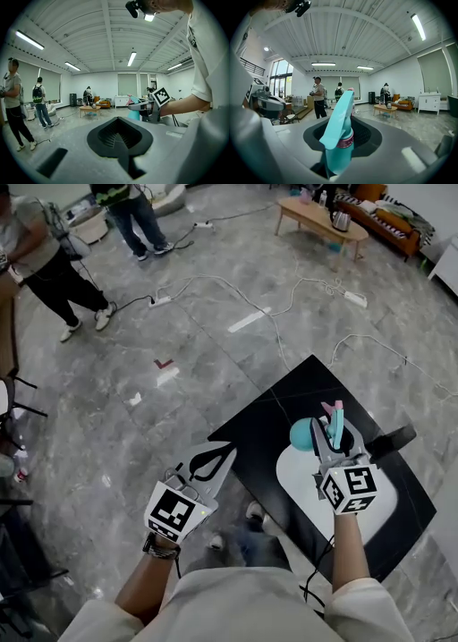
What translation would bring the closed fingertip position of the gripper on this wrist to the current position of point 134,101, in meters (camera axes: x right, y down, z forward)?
(0.088, -0.002, 0.167)

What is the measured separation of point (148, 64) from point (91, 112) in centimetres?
485.9

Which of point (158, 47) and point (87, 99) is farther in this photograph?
point (87, 99)

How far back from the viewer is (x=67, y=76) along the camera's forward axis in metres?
3.576

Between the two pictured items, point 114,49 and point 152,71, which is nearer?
point 114,49

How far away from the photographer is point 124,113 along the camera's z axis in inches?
103.73

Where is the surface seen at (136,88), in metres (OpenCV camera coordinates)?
(1.628, -0.264, 4.218)

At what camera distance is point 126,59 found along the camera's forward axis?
2509 millimetres

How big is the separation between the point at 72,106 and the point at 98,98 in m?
2.324

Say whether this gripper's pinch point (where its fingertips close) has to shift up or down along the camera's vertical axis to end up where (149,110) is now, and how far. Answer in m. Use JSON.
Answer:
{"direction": "down", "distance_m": 0.041}

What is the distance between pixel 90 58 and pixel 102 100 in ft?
8.680

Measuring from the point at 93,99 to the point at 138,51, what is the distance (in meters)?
4.160

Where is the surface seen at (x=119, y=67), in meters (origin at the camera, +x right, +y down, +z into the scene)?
(0.284, -1.848, 3.950)

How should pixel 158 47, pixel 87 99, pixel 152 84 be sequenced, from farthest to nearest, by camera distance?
pixel 152 84 → pixel 87 99 → pixel 158 47

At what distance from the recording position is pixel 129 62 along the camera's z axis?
2.533m

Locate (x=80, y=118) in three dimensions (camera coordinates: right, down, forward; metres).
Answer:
(-1.542, 1.175, 1.982)

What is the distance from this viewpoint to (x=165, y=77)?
4023 mm

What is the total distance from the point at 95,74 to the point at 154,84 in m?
5.165

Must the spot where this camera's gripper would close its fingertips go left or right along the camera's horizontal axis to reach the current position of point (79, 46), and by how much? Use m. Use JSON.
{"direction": "left", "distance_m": 1.460}

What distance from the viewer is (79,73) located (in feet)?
13.118

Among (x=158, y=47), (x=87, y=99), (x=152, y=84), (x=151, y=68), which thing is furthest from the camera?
(x=152, y=84)

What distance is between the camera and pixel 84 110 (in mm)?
2083

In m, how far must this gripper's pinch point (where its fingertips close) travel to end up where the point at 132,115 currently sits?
0.168

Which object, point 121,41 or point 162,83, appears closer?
point 121,41

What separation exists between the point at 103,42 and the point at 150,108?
7.928 ft

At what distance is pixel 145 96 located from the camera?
4055 mm

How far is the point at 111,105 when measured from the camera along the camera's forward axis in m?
4.038
